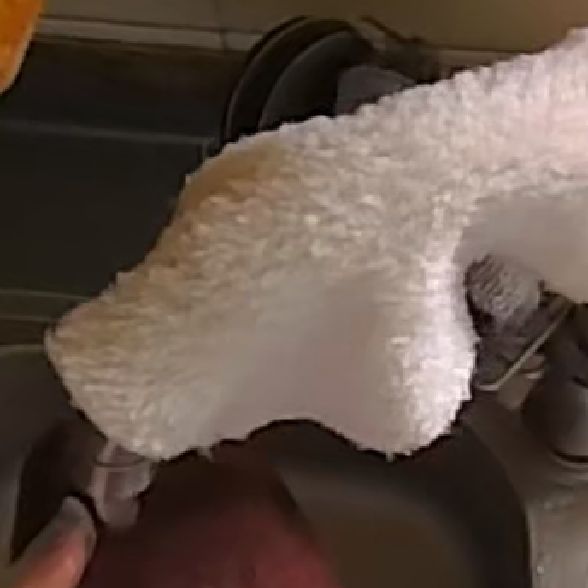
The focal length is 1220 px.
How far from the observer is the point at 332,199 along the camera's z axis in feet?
0.966

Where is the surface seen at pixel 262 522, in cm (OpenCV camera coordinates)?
(-1.1, 8.5, 46.2)

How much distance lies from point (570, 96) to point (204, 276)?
10.8 centimetres

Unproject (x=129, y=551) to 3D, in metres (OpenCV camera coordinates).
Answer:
(-0.056, 0.089, 0.432)

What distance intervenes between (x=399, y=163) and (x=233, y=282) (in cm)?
5.0

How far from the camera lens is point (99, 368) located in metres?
0.309

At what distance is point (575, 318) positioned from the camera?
1.626ft

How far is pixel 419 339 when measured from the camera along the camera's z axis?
33.1 centimetres

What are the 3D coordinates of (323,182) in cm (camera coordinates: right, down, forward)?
(0.7, -2.7, 29.5)

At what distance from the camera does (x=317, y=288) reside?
0.302 metres

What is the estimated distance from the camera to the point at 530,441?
644mm

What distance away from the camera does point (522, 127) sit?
30.5 cm

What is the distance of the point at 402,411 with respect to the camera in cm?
34.8

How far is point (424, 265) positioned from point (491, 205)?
0.075 feet

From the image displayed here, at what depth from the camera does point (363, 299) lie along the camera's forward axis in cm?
30.9
